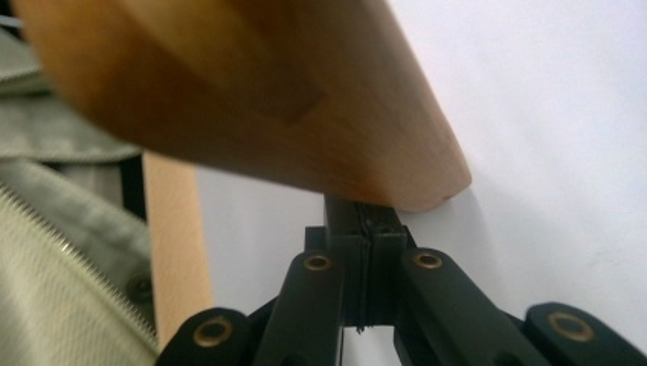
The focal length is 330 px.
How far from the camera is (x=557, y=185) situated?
13.4 centimetres

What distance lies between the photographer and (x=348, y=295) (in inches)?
3.05

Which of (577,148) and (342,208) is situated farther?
(577,148)

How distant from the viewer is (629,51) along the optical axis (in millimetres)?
145

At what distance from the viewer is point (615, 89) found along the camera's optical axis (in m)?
0.140

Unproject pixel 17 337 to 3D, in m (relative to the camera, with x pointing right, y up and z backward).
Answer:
(-0.126, -0.064, -0.137)

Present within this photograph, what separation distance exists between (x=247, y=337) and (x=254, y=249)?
85 mm

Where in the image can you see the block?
[252, 99]

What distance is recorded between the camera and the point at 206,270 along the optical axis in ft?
0.450

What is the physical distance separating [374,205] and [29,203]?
16.6cm

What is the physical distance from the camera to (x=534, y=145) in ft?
0.457

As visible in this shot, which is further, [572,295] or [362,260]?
[572,295]

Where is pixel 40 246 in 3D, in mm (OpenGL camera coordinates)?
(-122, -27, -142)

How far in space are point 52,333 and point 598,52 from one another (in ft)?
0.869

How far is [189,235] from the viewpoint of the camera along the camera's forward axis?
145 millimetres

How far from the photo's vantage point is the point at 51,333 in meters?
0.138

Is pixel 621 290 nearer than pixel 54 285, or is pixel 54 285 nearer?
pixel 621 290

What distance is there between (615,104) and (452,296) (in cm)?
13.6
